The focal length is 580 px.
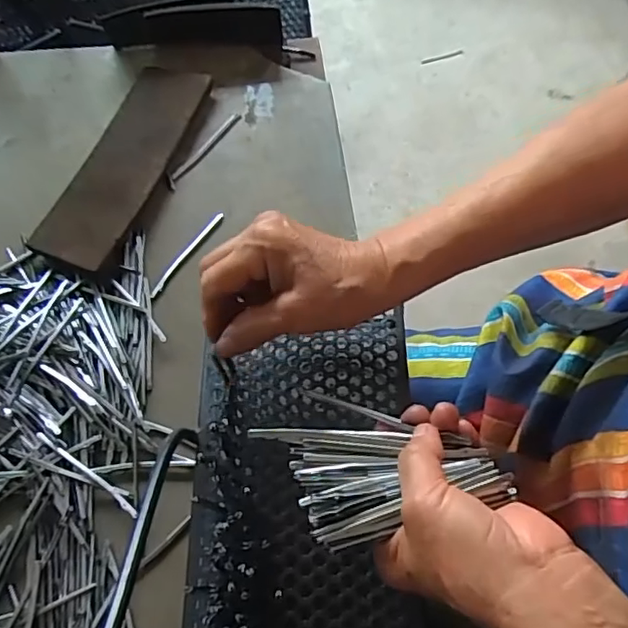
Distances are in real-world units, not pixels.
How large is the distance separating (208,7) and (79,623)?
58.4 centimetres

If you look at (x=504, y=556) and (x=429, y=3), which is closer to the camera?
(x=504, y=556)

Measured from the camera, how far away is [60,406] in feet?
1.569

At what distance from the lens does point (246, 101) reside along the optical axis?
619mm

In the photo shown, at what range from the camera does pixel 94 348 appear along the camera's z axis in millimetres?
493

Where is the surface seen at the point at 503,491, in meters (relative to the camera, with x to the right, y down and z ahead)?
(0.103, 0.096, 0.313)

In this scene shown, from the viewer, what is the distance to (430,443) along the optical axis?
31.2 centimetres

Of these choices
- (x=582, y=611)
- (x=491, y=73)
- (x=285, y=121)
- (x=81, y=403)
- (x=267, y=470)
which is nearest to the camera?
(x=582, y=611)

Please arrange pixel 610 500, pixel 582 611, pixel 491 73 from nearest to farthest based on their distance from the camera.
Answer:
pixel 582 611, pixel 610 500, pixel 491 73

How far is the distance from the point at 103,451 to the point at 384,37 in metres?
1.235

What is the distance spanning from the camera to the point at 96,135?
24.17 inches

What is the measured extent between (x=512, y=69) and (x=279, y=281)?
1.206 metres

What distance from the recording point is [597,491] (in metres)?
0.333

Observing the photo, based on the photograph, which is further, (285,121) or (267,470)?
(285,121)

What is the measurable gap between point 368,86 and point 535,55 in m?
0.394

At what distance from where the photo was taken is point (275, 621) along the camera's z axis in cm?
34.5

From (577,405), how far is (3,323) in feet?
1.552

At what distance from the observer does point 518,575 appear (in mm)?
255

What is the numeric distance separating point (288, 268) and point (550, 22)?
4.404 feet

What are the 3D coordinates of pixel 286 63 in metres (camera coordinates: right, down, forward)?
(-0.030, -0.283, 0.650)

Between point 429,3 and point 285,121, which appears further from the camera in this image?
point 429,3

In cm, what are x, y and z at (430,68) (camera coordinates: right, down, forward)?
(26.8, -56.5, 132.6)

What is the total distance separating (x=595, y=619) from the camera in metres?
0.250
